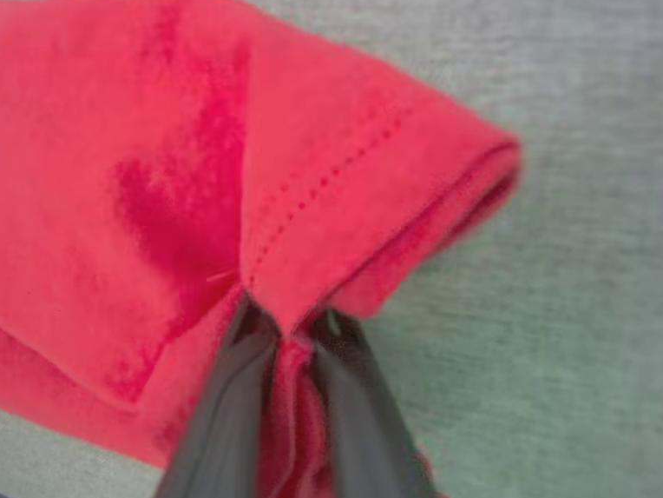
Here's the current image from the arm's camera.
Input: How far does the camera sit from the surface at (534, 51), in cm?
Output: About 9.6 cm
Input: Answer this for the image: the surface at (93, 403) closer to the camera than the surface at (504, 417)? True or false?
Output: False
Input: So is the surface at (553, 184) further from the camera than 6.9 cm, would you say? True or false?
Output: True
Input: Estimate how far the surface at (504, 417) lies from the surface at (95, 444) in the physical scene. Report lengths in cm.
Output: About 12.0 cm
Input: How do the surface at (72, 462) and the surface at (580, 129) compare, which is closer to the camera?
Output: The surface at (580, 129)
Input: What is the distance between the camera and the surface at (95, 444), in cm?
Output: About 12.7 cm
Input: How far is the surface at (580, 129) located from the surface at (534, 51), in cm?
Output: About 1.9 cm
